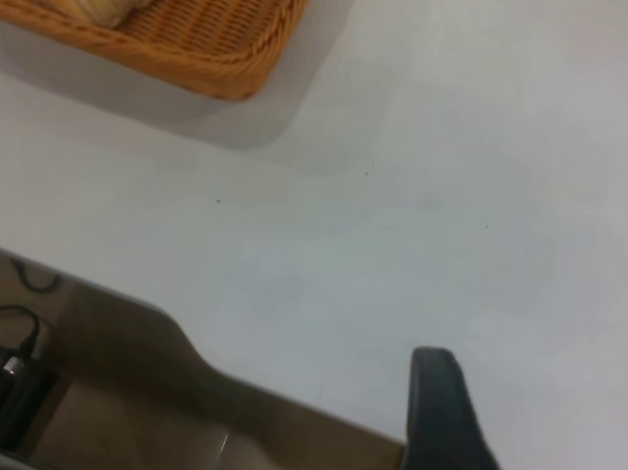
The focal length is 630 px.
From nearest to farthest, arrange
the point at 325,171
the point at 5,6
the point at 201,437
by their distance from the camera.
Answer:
the point at 5,6, the point at 325,171, the point at 201,437

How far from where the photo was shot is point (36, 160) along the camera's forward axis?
454 millimetres

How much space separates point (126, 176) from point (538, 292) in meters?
0.299

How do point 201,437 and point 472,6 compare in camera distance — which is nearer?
point 472,6

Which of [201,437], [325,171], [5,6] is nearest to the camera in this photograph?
[5,6]

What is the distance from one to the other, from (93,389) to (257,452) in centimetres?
34.4

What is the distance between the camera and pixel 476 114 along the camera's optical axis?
0.483 m

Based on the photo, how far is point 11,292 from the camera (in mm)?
1300

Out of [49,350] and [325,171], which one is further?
[49,350]

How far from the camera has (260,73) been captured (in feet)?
1.329

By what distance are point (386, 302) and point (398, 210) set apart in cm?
6.8

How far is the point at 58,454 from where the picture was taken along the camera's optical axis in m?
1.195

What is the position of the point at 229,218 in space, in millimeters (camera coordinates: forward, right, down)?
(445, -59, -11)

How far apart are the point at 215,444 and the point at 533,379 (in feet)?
3.009

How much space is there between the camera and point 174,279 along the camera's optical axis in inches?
16.83

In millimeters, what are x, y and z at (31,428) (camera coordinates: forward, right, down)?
(1208, -536, 370)

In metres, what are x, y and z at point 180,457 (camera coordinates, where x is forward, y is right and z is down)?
(1.203, -0.252, 0.421)

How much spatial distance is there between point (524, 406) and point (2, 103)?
16.65 inches

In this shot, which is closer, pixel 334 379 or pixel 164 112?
pixel 334 379

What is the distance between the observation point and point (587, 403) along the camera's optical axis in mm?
410

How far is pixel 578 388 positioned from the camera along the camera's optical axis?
0.413 meters

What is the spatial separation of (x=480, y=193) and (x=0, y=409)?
40.95 inches

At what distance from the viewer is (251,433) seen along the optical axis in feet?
4.011
